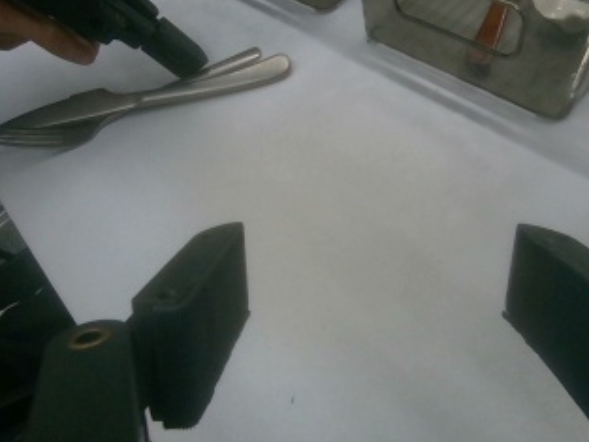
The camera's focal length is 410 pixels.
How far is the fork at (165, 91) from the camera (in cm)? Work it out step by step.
Actual span ≈ 21.4 cm
Edge pixels: (2, 144), (280, 55)
Apparent span = √((280 − 2)² + (144 − 55)²) = 292 px
Depth = focal length × actual span / apparent span = 410 × 21.4 / 292 = 30.0 cm
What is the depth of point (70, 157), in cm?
28.6
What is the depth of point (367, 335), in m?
0.19
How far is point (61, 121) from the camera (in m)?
0.29
